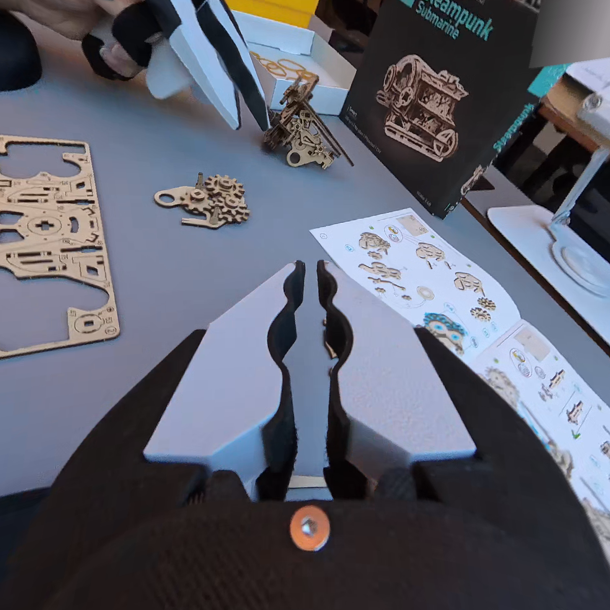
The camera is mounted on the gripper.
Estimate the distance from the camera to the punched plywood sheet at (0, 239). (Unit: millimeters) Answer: About 185 mm.
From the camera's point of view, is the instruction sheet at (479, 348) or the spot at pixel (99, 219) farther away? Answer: Probably the instruction sheet at (479, 348).
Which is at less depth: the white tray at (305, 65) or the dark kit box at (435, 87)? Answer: Pretty sure it's the dark kit box.
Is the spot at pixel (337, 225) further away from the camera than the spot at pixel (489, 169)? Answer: no
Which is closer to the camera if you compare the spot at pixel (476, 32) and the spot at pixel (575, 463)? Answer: The nearer one is the spot at pixel (575, 463).
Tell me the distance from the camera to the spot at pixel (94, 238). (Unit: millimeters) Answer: 200 mm or so.
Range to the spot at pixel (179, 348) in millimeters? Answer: 91 mm or so.
